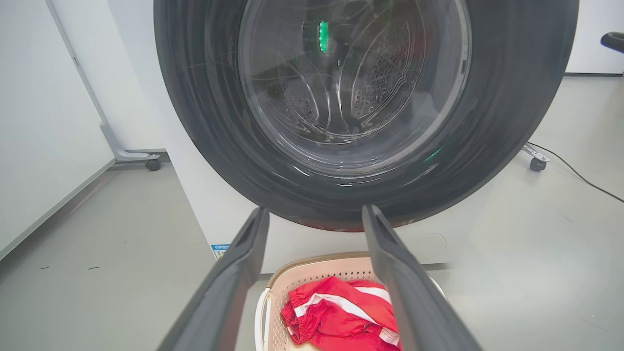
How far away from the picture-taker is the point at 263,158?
0.358 meters

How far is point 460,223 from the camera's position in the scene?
477 mm

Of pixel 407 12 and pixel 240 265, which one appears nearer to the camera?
pixel 240 265

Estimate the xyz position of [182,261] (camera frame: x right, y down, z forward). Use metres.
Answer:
(-0.351, 0.192, 0.633)

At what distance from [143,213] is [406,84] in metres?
0.896

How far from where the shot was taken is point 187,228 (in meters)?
0.739

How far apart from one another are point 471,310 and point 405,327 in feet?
1.879

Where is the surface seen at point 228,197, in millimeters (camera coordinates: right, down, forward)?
(-151, 14, 424)

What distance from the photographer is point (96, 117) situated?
0.936m

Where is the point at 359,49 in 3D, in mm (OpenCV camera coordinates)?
(66, -199, 331)

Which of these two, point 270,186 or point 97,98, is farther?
point 97,98

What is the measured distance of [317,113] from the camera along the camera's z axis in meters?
0.388

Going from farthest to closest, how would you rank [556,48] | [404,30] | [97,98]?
[97,98]
[404,30]
[556,48]

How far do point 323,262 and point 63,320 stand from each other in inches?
23.91

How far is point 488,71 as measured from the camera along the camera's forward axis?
0.910 ft

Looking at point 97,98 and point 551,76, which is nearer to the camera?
point 551,76

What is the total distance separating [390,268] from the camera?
0.239 ft

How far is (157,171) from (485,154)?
3.920ft

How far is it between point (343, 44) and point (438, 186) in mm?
250

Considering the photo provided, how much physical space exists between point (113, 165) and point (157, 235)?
2.040ft

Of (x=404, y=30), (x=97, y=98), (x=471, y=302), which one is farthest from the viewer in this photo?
(x=97, y=98)

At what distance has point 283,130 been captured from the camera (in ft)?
1.266

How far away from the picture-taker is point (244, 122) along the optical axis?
344 mm
